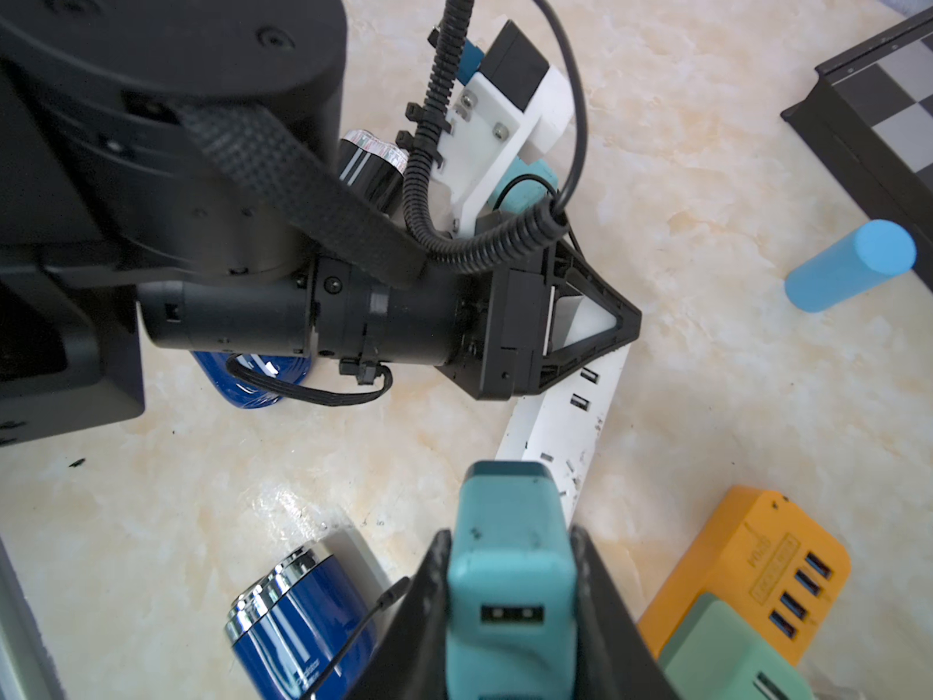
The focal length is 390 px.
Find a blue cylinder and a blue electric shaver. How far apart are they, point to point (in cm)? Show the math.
Blue cylinder: at (846, 266), depth ≈ 21.0 cm
Blue electric shaver: at (298, 625), depth ≈ 18.9 cm
Gap in the image plane ≈ 32.9 cm
Depth gap = 21.0 − 18.9 = 2.1 cm
Total distance = √(gap in the image plane² + depth gap²) = √(32.9² + 2.1²) = 33.0 cm
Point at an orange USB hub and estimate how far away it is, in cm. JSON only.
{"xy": [753, 563], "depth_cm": 18.9}
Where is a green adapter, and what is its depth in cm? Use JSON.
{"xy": [730, 654], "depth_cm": 14.7}
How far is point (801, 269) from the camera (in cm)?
24.4
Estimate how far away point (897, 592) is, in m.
0.210
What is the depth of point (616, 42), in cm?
32.1
